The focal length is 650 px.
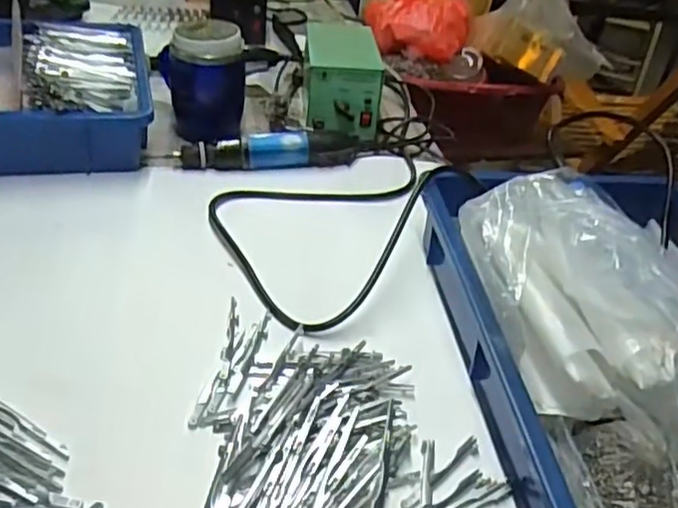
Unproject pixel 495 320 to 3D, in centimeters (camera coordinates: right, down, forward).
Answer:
(11.4, 4.8, 47.5)

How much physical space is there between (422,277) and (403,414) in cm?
17.9

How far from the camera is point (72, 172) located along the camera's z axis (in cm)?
72.3

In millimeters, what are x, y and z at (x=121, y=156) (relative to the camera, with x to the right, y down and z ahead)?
(-242, -108, 725)

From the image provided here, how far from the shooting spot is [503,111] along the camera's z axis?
1.158 meters

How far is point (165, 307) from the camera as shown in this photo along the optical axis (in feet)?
1.838

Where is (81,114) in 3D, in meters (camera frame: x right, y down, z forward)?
(-0.268, -0.146, 0.679)

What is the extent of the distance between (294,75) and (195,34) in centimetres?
28.6

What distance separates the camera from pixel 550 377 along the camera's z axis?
0.489 meters

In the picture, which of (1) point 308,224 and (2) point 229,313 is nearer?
(2) point 229,313

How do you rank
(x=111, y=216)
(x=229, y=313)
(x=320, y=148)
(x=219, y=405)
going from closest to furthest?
(x=219, y=405) < (x=229, y=313) < (x=111, y=216) < (x=320, y=148)

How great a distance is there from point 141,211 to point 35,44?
0.294 metres

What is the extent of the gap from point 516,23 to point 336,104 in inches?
15.62

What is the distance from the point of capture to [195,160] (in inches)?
29.86

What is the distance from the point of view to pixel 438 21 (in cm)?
103.1

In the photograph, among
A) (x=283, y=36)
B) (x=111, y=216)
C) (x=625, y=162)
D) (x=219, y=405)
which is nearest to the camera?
(x=219, y=405)

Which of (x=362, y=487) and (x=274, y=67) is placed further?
(x=274, y=67)

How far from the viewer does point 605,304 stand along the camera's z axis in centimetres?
48.3

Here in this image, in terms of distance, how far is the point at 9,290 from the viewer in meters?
0.552

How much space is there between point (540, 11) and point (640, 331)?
775mm

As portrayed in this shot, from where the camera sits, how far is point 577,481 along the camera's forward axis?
1.419 ft

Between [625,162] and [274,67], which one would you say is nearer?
[274,67]

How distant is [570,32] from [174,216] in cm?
76.3
